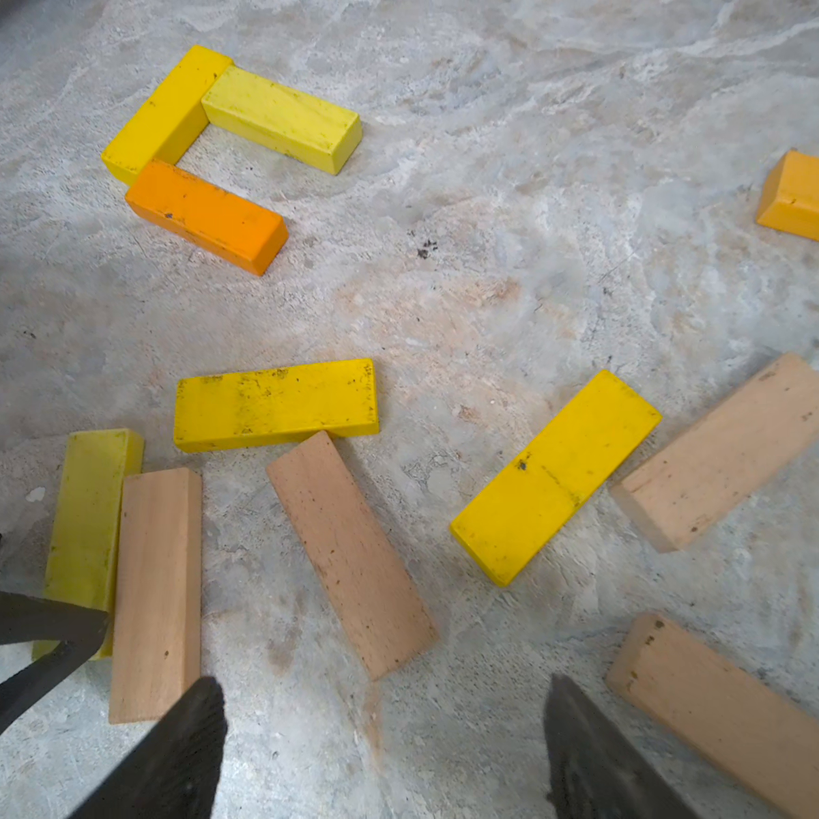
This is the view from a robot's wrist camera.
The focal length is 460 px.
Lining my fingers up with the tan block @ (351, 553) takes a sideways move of 11 millimeters left.
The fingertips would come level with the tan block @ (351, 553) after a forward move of 79 millimeters.
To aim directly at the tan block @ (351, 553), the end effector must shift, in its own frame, down.
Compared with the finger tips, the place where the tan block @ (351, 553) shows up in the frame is higher.
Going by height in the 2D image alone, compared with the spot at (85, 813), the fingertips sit higher.
